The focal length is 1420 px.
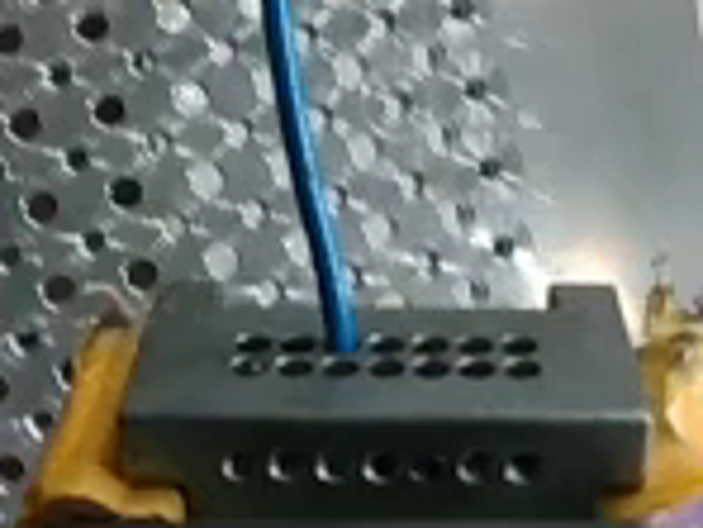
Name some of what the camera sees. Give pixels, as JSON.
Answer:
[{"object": "blue cable", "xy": [287, 64]}, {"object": "black multi-hole connector", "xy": [372, 387]}]

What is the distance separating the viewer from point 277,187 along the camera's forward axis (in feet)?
1.156

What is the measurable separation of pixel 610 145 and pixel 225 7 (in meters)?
0.104

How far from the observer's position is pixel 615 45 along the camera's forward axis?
1.201ft

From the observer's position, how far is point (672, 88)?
36.9 centimetres

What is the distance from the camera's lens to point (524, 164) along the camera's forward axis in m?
0.363

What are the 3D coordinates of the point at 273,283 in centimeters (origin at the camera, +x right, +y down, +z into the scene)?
(-1.9, 0.5, 35.3)

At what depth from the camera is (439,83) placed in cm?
35.9

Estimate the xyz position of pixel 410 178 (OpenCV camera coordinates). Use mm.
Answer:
(15, -22, 362)

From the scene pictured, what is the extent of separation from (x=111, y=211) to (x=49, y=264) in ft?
0.063

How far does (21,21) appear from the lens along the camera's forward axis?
34.2 cm

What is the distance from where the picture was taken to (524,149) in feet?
1.191

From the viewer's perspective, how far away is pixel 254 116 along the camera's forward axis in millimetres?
351
